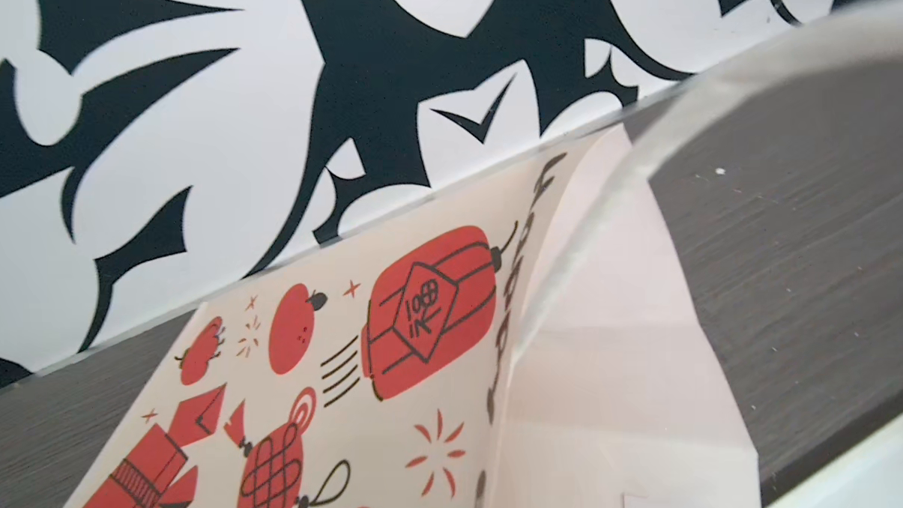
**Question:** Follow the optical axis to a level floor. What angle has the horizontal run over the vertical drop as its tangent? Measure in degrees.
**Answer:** about 42°

